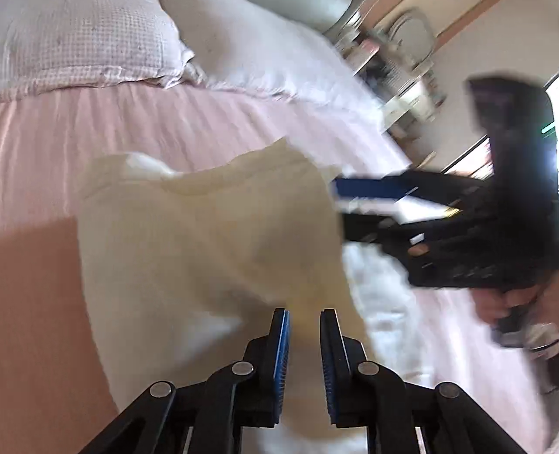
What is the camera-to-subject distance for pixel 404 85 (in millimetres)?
1083

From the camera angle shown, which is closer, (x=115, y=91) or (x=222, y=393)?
(x=222, y=393)

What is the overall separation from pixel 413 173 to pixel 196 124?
21.0 cm

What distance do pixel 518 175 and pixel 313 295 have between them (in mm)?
121

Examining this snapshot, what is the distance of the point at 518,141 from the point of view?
75 millimetres

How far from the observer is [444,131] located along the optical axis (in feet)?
5.496

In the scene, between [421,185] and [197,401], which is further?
[421,185]

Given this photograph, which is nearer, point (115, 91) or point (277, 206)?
point (277, 206)

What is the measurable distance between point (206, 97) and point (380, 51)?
1.227 metres

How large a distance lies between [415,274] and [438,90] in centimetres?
219.7

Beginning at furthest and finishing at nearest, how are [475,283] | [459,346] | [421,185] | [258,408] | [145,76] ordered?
[459,346]
[145,76]
[421,185]
[475,283]
[258,408]

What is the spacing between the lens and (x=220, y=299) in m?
0.139

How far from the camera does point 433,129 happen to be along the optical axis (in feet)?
5.619

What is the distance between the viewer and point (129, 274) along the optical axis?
133mm

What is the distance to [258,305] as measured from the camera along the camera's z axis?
0.459ft

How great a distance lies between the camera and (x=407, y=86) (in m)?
1.077

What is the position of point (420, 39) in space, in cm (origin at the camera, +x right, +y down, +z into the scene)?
(89.6, -128.2, 128.5)

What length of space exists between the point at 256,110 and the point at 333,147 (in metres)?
0.150

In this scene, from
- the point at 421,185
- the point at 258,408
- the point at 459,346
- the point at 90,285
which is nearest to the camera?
the point at 258,408

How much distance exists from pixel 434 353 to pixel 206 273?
29.3 cm

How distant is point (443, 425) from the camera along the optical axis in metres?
0.044

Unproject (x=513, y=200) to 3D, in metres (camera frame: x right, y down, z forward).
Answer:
(0.105, -0.015, 0.087)

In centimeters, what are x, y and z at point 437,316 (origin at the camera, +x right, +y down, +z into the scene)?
(22.7, 12.7, 32.2)
